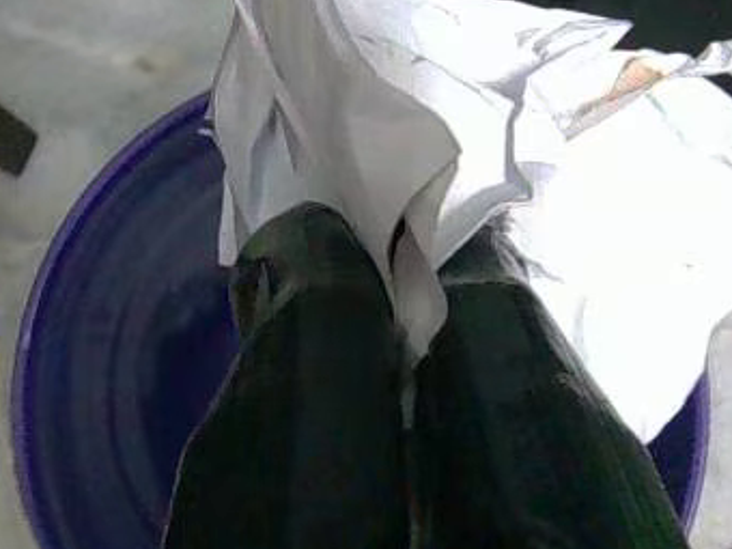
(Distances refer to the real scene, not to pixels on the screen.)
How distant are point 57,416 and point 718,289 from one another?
1.035ft

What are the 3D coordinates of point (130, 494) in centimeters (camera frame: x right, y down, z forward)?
(-11.1, 10.2, 41.4)

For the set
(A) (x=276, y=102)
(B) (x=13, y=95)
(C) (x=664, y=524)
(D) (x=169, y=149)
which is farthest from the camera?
(B) (x=13, y=95)

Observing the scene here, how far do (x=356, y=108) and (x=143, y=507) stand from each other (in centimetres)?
37.5

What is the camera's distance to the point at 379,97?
0.079 meters

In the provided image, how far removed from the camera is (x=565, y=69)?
0.107m

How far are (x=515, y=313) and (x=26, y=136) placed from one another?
64.0 centimetres

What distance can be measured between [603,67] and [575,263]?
25 millimetres

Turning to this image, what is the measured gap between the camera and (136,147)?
35.7 cm

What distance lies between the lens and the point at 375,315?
68 millimetres

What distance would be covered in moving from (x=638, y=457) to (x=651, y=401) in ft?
0.170

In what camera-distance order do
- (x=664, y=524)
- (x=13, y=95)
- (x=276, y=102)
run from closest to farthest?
(x=664, y=524) < (x=276, y=102) < (x=13, y=95)

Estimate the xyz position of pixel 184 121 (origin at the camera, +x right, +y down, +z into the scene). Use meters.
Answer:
(-0.077, -0.064, 0.362)

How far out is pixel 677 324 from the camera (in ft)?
0.379

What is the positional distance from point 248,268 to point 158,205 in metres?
0.335

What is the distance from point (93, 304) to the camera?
0.390m

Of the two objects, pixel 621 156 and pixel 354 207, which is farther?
pixel 621 156

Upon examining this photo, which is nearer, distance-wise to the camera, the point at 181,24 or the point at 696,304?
the point at 696,304

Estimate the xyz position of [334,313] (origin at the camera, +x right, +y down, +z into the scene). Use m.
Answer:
(-0.002, 0.003, 0.067)

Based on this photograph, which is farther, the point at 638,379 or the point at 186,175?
the point at 186,175

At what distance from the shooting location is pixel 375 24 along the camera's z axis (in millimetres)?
103

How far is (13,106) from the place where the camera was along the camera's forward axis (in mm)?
664

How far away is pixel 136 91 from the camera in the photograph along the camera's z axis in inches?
26.25
